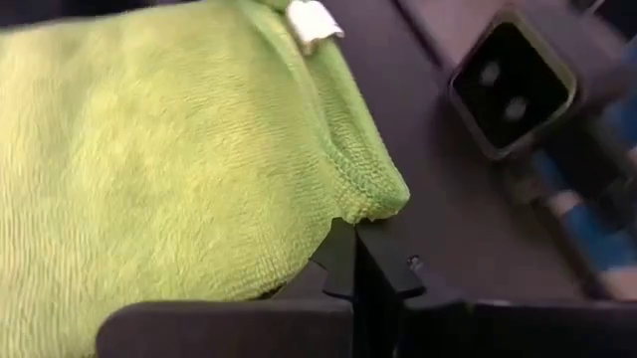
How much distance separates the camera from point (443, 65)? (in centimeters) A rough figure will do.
Roughly 16 cm.
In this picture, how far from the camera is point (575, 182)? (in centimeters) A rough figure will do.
Estimated at 12 cm.
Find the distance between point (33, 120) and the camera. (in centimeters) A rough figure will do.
About 13 cm from the camera.
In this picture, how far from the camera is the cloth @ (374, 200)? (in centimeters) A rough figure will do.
It's roughly 11 cm from the lens.
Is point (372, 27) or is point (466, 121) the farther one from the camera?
I think point (372, 27).
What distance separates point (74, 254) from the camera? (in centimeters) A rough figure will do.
It's roughly 11 cm from the lens.
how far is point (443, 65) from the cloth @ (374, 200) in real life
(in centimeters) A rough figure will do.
Estimated: 9 cm.
